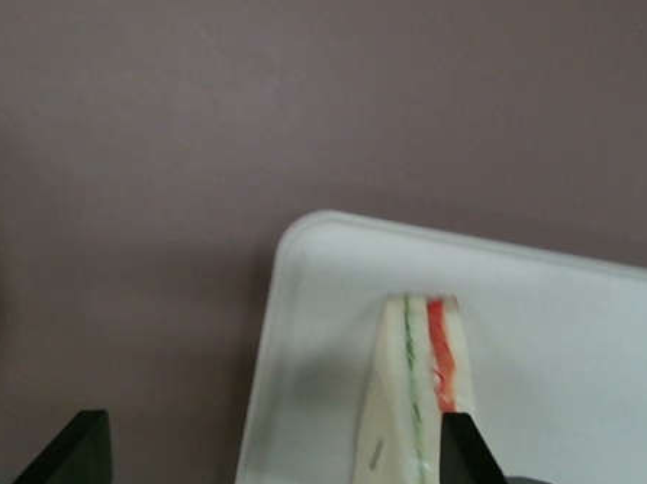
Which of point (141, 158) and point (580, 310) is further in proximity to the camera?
point (580, 310)

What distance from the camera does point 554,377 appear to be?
395 millimetres

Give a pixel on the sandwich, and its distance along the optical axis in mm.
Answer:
[412, 412], 325 mm

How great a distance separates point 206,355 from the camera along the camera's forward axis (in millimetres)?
373

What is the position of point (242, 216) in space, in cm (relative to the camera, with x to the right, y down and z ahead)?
(-5.2, -1.6, 36.4)

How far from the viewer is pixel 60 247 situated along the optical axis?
355 millimetres

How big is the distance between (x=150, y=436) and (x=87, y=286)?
0.11 meters

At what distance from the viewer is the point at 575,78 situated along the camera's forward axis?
0.37 meters

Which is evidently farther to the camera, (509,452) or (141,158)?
(509,452)

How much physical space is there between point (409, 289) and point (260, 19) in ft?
0.65

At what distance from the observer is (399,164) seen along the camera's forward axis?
368 millimetres

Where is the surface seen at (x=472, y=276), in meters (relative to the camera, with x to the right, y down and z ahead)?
(0.100, 0.023, 0.380)

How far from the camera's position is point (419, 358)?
1.142 feet

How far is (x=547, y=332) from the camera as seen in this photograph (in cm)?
39.0

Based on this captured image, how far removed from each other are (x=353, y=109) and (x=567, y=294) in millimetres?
195

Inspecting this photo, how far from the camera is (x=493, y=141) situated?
372 mm

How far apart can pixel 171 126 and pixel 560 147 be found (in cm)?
25.5

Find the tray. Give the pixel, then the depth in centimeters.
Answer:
(608, 363), 39.7 centimeters

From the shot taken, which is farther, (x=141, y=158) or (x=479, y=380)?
(x=479, y=380)
